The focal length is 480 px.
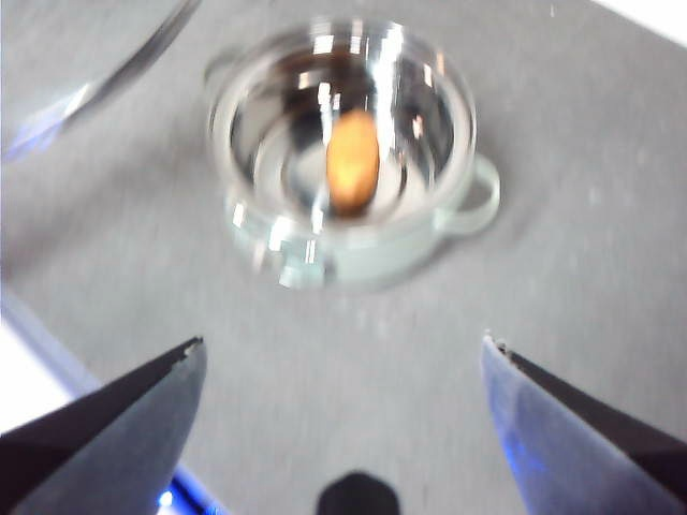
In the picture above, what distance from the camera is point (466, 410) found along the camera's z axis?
0.46 meters

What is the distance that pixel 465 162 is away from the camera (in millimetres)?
410

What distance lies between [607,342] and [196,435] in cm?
40.9

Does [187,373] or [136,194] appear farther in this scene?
[136,194]

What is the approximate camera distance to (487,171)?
1.394 feet

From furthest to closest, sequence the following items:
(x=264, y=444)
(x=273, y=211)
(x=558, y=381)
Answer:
(x=264, y=444)
(x=273, y=211)
(x=558, y=381)

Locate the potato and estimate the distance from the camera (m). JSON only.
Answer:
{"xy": [352, 162], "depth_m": 0.450}

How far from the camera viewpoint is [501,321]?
0.49 m

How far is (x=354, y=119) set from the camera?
0.47m

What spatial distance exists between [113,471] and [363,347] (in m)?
0.41

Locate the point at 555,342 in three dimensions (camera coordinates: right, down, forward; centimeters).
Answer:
(20.3, 8.7, 48.6)

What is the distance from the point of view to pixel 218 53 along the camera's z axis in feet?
2.06

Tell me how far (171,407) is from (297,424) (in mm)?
377

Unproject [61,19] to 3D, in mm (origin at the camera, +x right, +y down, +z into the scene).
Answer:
(-390, -318, 650)

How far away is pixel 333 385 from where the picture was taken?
0.47m

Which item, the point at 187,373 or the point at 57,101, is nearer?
the point at 187,373

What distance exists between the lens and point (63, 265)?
1.710 ft

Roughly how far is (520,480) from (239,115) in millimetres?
394
